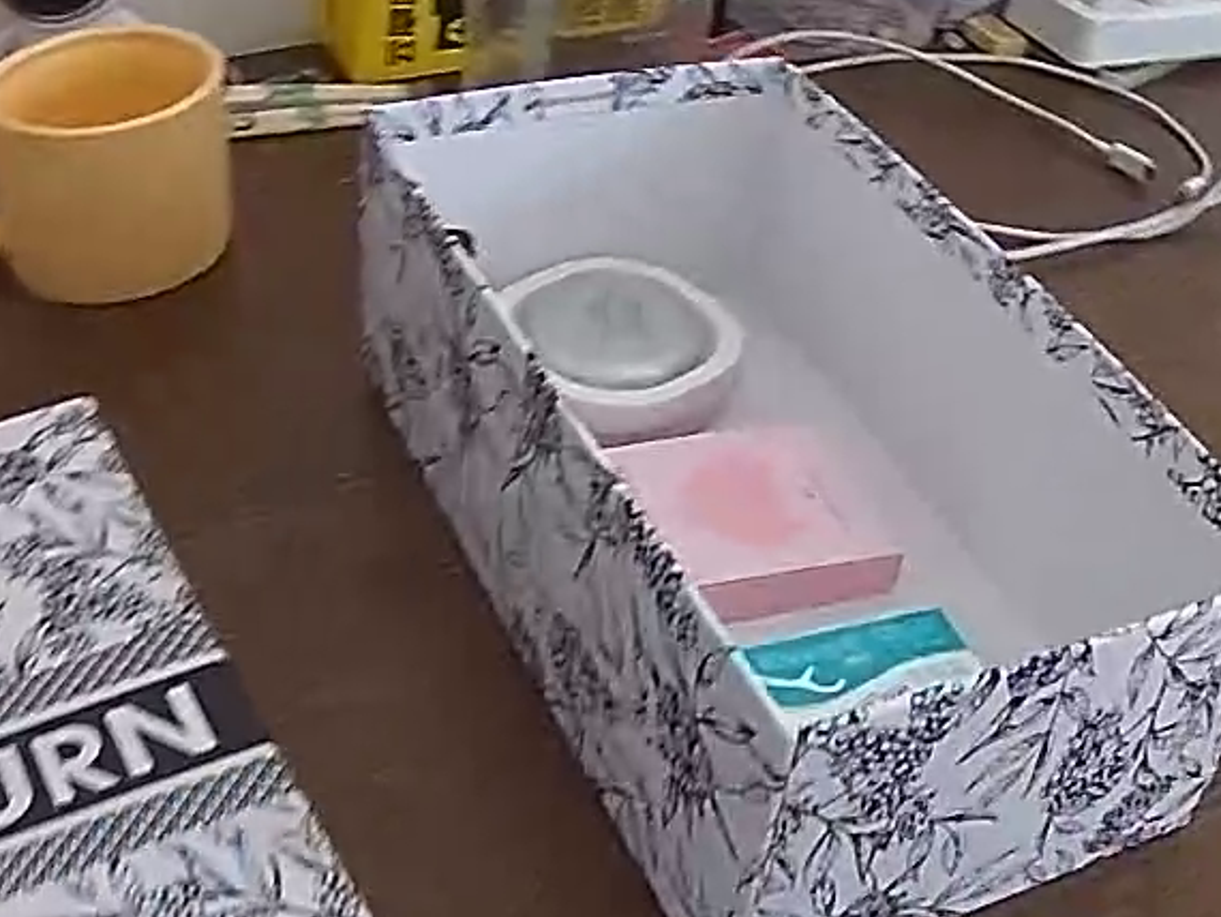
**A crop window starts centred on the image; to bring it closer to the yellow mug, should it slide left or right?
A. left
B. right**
A

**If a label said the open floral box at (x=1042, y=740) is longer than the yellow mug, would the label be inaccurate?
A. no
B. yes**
A

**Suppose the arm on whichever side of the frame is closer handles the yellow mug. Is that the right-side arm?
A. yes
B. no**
B

